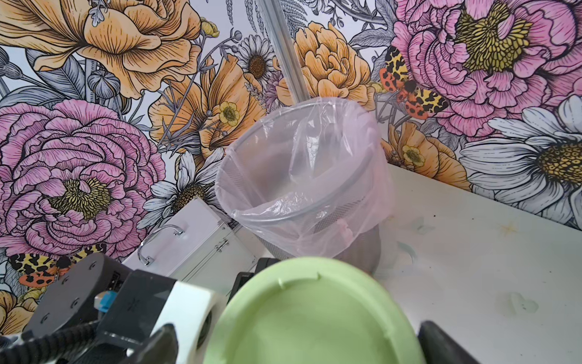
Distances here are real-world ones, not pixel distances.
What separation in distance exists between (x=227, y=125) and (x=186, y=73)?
0.487 feet

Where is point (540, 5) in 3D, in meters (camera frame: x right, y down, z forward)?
(0.312, -0.205, 0.311)

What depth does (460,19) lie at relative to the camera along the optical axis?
1.245ft

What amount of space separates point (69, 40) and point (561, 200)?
2.952 feet

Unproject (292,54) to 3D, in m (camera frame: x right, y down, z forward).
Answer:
(0.004, -0.332, 0.712)

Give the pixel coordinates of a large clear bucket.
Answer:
[305, 189]

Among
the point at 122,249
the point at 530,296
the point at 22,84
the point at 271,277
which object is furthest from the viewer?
the point at 122,249

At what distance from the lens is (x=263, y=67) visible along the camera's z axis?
0.69m

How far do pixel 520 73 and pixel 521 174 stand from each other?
0.594ft

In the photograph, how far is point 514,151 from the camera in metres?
0.43

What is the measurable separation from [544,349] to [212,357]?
49.1 cm

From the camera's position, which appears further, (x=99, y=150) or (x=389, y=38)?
(x=99, y=150)

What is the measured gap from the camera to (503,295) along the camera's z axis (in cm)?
39.7

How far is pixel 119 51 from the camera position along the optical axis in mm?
501

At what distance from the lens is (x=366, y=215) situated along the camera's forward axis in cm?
34.2

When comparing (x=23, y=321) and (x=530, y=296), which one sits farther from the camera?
(x=23, y=321)

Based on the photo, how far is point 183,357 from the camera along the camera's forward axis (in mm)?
102

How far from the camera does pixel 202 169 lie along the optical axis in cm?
67.3
